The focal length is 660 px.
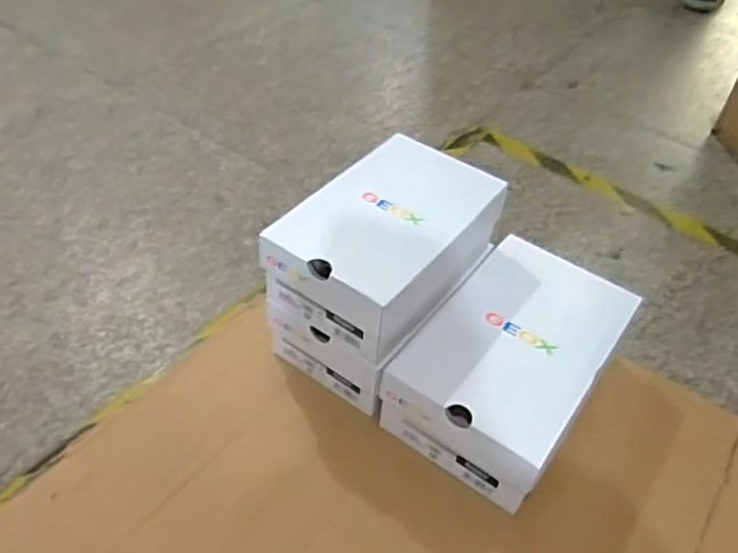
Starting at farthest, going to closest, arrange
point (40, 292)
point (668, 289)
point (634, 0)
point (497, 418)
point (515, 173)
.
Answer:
point (634, 0) → point (515, 173) → point (668, 289) → point (40, 292) → point (497, 418)

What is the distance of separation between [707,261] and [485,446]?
2.013 feet

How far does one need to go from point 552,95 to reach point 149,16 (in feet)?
3.09

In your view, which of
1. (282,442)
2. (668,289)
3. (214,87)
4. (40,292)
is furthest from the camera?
(214,87)

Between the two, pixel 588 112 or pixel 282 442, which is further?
pixel 588 112

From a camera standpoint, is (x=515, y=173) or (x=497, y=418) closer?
(x=497, y=418)

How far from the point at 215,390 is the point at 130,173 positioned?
47.9 cm

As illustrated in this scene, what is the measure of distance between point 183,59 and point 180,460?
96.6 cm

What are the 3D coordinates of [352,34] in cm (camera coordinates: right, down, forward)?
(-4.0, -56.5, 153.1)

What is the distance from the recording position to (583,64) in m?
1.50

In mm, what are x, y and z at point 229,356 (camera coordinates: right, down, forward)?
(-180, 104, 848)

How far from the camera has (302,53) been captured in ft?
4.80

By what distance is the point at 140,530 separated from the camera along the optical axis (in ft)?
2.21

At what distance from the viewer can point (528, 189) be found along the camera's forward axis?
115.9 centimetres

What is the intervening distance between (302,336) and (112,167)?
55.7 cm

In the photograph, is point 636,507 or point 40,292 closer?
point 636,507

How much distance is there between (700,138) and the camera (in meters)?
1.33

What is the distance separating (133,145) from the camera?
1164mm

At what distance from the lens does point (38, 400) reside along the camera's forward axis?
30.85 inches

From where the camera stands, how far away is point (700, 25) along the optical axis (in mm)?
1842

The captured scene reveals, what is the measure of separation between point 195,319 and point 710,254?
2.692ft

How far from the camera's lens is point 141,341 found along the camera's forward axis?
2.814ft

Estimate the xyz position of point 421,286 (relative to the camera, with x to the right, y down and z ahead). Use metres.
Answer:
(0.057, 0.010, 0.705)
